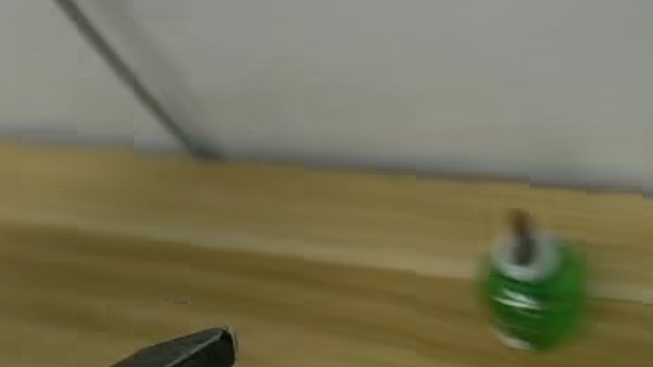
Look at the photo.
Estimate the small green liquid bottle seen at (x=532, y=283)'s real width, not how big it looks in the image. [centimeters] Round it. Approx. 5 centimeters.
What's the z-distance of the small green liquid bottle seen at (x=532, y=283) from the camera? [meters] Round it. Approx. 0.27 meters.
